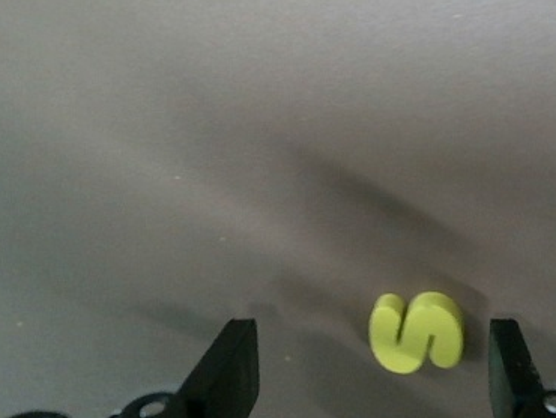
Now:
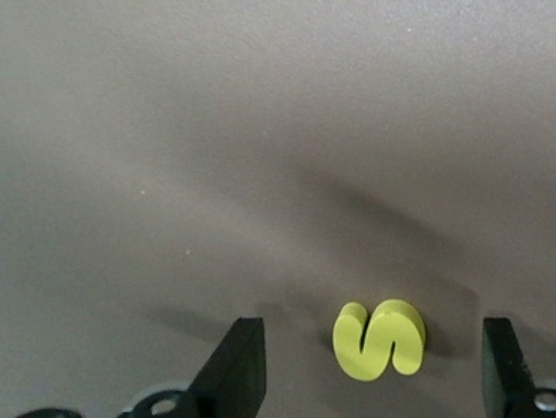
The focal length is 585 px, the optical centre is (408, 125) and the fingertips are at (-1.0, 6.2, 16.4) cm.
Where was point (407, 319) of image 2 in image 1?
[447, 312]
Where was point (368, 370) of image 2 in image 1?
[405, 363]
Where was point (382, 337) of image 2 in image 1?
[420, 329]
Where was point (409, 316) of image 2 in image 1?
[448, 309]
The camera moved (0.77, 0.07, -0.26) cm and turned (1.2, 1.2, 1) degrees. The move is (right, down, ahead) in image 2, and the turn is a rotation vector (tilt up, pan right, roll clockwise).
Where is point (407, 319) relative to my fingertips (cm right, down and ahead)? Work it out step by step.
Match in image 1: (447, 312)
Lens distortion: small
Corrected for the turn = (447, 312) rotated by (-1.2, -1.2, -1) degrees = (438, 325)
Shift in x = 438 - 407 = 31 px
Pixels from centre = 438 - 408 = 30 px
Depth = (focal length * move right - pixels from centre * move ahead) / shift = (585 * 0.77 - 30 * (-0.26)) / 31 = (450.45 - (-7.8)) / 31 = 458.25 / 31 = 14.8 cm
Right of the camera = (x - centre x) * depth / focal length = (407 - 408) * 14.8 / 585 = 0.0 cm
Down from the camera = (y - centre y) * depth / focal length = (319 - 125) * 14.8 / 585 = 4.9 cm
Offset = (right, down, depth) - fingertips = (0.0, 4.9, 14.8) - (-1.0, 6.2, 16.4) = (1.0, -1.3, -1.6) cm
Would closing now pinch that exact spot? maybe
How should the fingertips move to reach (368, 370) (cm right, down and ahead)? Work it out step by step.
Match in image 1: (405, 363)
Lens distortion: small
Corrected for the turn = (405, 363) rotated by (-1.2, -1.2, -1) degrees = (397, 378)
Shift in x = 397 - 368 = 29 px
Pixels from centre = 397 - 408 = -11 px
Depth = (focal length * move right - pixels from centre * move ahead) / shift = (585 * 0.77 - (-11) * (-0.26)) / 29 = (450.45 - 2.86) / 29 = 447.59 / 29 = 15.4 cm
Right of the camera = (x - centre x) * depth / focal length = (368 - 408) * 15.4 / 585 = -1.1 cm
Down from the camera = (y - centre y) * depth / focal length = (370 - 125) * 15.4 / 585 = 6.4 cm
Offset = (right, down, depth) - fingertips = (-1.1, 6.4, 15.4) - (-1.0, 6.2, 16.4) = (-0.1, 0.2, -1.0) cm
Would closing now pinch that exact spot? yes
